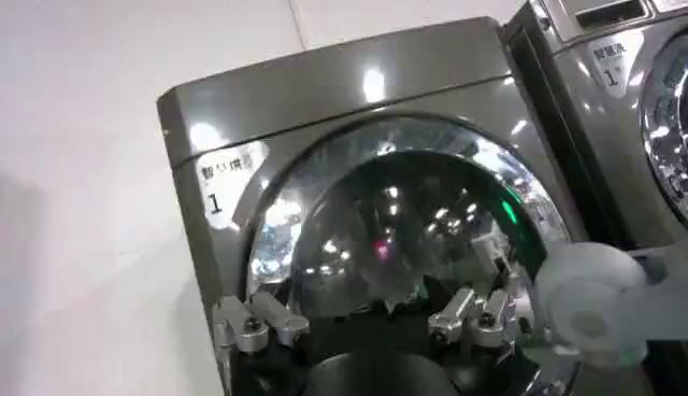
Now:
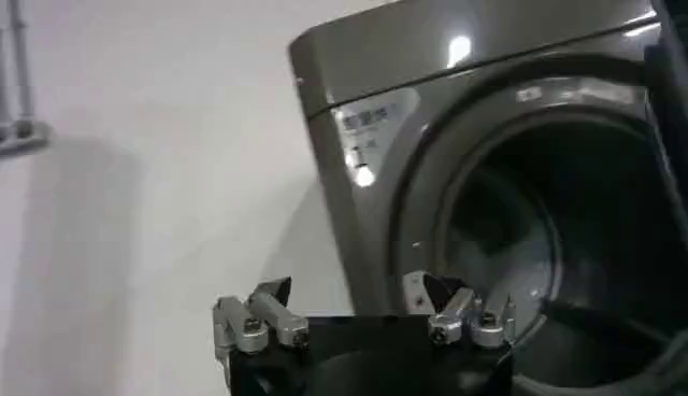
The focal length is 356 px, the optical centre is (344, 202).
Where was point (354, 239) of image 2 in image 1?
[209, 278]
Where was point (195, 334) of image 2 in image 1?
[102, 369]
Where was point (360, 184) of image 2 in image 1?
[216, 229]
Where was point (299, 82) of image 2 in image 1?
[165, 134]
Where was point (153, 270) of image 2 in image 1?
[58, 306]
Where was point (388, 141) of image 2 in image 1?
[241, 189]
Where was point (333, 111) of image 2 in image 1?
[194, 162]
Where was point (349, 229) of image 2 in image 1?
[206, 269]
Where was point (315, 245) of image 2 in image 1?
hidden
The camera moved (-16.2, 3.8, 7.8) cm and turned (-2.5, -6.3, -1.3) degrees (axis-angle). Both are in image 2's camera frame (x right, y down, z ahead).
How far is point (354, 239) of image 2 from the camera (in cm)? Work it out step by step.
Match in image 1: (209, 278)
Lens distortion: small
With the camera's turn undone = (209, 278) rotated by (2.5, 6.3, 1.3) degrees = (252, 257)
Shift in x = 252 - 354 = -102 px
Pixels from centre = 252 - 344 = -92 px
Depth = (focal length · move right - pixels from centre · move ahead) / shift = (356 · (-16.2) - (-92) · 7.8) / (-102) = (-5767.2 - (-717.6)) / (-102) = -5049.6 / (-102) = 49.5 cm
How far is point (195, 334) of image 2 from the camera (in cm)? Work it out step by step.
Match in image 1: (102, 369)
Lens distortion: small
With the camera's turn undone = (102, 369) rotated by (2.5, 6.3, 1.3) degrees = (156, 336)
Shift in x = 156 - 195 = -39 px
Pixels from centre = 156 - 344 = -188 px
Depth = (focal length · move right - pixels from centre · move ahead) / shift = (356 · (-16.2) - (-188) · 7.8) / (-39) = (-5767.2 - (-1466.4)) / (-39) = -4300.8 / (-39) = 110.3 cm
